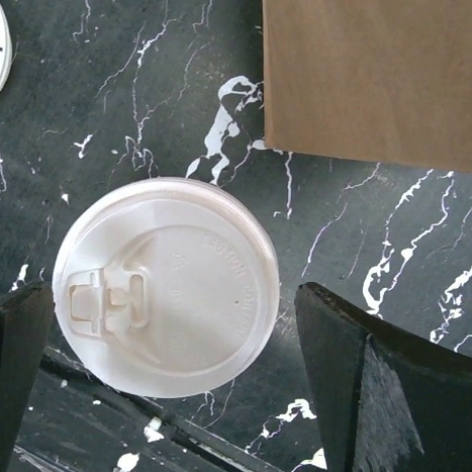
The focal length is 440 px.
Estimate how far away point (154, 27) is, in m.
0.256
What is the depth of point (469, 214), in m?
0.273
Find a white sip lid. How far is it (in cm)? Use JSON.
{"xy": [167, 274], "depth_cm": 16.2}
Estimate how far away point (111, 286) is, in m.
0.161
